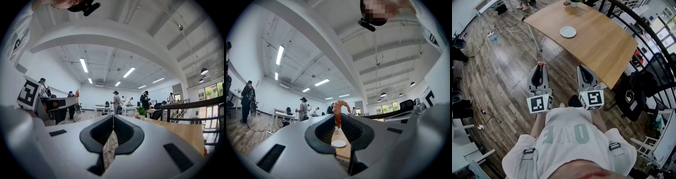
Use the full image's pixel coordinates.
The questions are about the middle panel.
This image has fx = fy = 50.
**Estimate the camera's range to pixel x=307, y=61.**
about 247.0 cm

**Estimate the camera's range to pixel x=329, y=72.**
about 363.8 cm

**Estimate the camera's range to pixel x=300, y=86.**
about 497.7 cm

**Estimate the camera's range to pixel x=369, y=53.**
about 215.9 cm

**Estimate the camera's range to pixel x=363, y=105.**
about 541.6 cm

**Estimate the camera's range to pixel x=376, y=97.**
about 624.8 cm

